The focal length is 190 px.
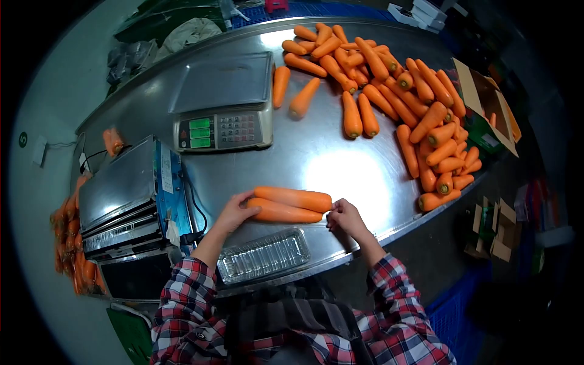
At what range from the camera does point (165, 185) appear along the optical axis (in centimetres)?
39.5

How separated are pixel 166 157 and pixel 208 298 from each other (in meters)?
0.38

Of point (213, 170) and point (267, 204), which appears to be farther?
point (213, 170)

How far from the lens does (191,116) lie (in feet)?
1.59

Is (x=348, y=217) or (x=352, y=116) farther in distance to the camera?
(x=352, y=116)

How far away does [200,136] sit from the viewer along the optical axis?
0.51 m

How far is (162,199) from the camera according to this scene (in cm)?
36.4

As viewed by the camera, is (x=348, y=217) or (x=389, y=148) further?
(x=389, y=148)

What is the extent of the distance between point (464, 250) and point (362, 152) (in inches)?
55.50

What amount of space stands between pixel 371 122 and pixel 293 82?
32.8 centimetres

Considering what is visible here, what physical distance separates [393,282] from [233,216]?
0.38 m

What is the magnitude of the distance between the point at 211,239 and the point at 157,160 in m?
0.25

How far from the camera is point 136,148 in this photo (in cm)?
35.9

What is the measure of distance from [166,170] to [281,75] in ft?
1.55

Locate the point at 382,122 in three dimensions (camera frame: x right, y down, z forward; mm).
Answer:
(305, -215, 586)

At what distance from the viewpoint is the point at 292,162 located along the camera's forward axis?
0.54 metres

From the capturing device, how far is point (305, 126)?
57.4 cm

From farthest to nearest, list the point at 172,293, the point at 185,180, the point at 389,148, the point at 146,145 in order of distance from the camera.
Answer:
the point at 389,148 → the point at 185,180 → the point at 146,145 → the point at 172,293

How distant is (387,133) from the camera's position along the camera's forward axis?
580 mm

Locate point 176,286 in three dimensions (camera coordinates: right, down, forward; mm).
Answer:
(-214, 187, 247)

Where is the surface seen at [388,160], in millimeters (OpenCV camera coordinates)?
(303, -74, 558)

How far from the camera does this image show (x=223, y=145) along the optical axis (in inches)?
20.60

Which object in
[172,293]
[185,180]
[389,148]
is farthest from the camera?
[389,148]
